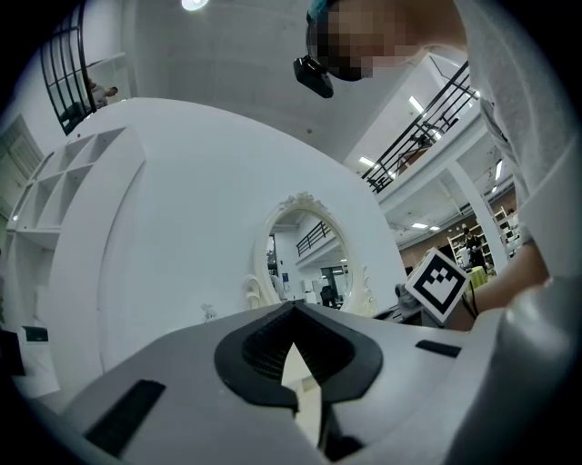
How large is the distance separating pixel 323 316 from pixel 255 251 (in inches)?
18.45

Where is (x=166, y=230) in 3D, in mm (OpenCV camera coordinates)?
(-481, -15, 429)

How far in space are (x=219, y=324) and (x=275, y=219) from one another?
0.53 meters

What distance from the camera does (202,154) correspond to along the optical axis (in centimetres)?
57.0

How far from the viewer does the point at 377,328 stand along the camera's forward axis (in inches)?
2.43

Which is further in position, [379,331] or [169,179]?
[169,179]

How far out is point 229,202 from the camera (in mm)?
551

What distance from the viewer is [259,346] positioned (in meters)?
0.07

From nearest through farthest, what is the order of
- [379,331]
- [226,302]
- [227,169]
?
[379,331] → [226,302] → [227,169]

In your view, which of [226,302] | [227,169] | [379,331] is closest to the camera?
[379,331]

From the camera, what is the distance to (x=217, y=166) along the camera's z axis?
0.58 meters

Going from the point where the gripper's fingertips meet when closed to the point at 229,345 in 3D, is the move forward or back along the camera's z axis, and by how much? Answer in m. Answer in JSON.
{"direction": "back", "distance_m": 0.058}

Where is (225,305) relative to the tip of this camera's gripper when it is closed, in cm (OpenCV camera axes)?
(-23.8, 20.2, 32.1)

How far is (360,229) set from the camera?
2.667 feet

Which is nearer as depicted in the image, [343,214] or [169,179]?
[169,179]

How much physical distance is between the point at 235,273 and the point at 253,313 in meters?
0.44

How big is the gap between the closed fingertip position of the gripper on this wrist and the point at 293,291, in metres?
0.45

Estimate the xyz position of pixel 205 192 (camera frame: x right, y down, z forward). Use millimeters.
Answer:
(-368, -177, 524)

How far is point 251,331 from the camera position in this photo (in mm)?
64

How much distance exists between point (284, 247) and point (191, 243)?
0.37 metres

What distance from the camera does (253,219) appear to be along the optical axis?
567 millimetres

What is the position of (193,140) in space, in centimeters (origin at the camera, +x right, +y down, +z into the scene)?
(-53.5, -51.7, 57.5)

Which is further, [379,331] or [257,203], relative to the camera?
[257,203]

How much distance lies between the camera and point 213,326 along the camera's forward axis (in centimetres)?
6.7

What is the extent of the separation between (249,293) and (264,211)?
1.132 ft

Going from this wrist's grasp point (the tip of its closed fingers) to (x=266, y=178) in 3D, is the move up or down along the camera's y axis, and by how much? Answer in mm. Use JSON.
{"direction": "up", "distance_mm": 334}

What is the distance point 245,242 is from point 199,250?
0.18m
